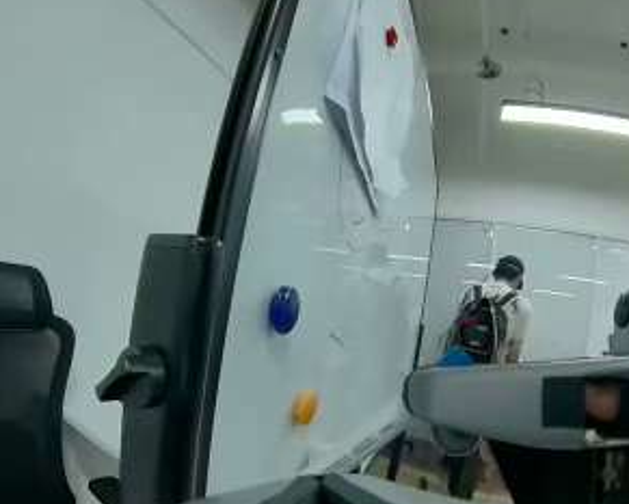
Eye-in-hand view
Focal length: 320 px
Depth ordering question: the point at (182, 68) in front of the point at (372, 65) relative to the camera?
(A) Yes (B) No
(B)

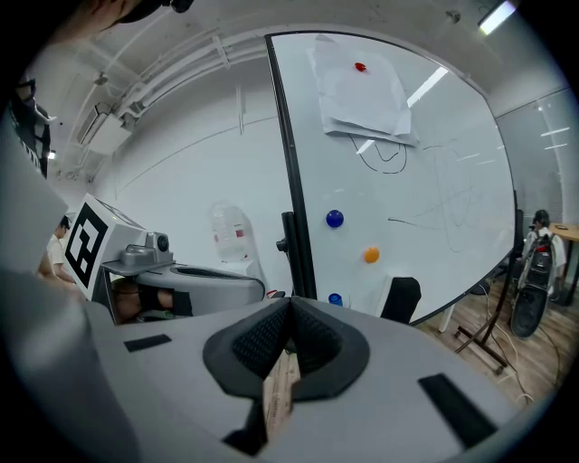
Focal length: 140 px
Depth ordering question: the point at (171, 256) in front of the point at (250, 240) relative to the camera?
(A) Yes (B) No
(A)

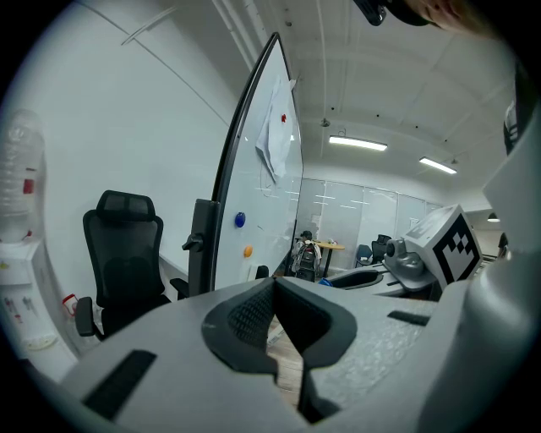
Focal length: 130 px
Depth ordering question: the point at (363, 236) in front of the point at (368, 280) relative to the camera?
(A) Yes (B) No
(B)

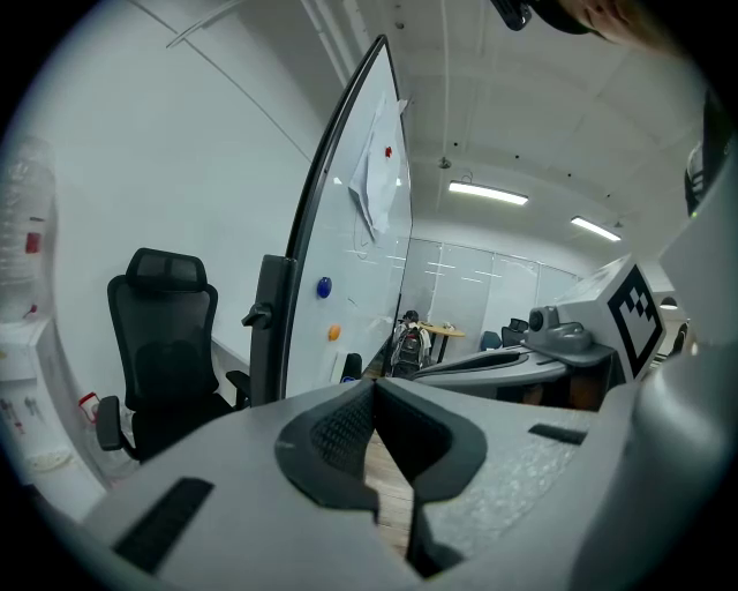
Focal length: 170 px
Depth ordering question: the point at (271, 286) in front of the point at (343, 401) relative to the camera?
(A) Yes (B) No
(B)

